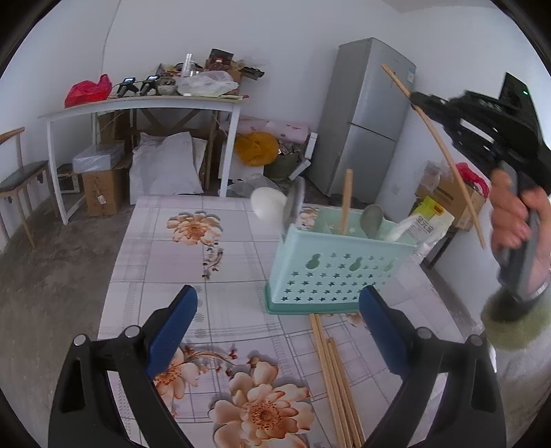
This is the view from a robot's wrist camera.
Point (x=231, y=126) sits 32.0 inches from the camera.
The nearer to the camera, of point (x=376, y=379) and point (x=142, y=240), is point (x=376, y=379).
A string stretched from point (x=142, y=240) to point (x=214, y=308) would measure 7.6 inches.
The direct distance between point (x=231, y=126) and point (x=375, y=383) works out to 37.3 inches.
